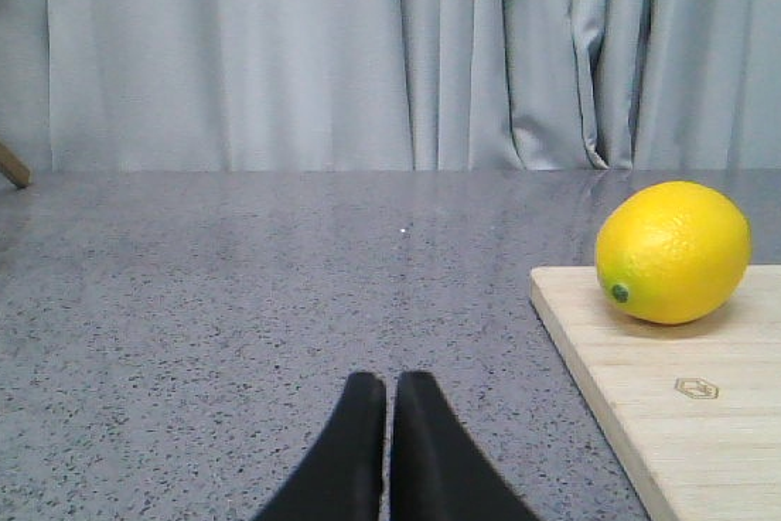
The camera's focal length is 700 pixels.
Question: From this view, does the lemon appear narrower than 6in?
Options: No | Yes
Answer: Yes

Question: Ignoring left and right, is the lemon up or down from the board near (719, 408) in the picture?
Options: down | up
Answer: up

